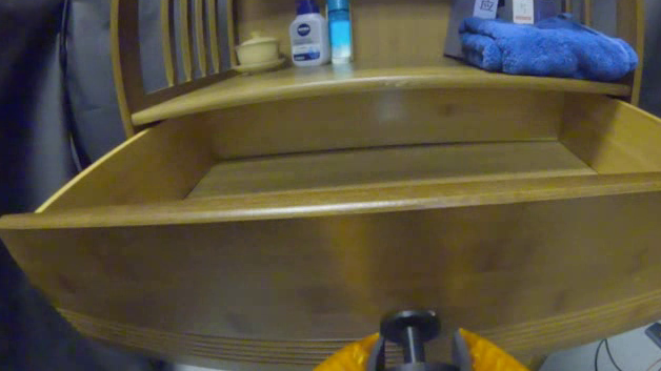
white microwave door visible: No
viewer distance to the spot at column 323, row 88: 11.5 inches
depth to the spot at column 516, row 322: 5.5 inches
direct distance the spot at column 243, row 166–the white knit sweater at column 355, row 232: No white knit sweater in view
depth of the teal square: No teal square in this image
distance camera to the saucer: 20.7 inches
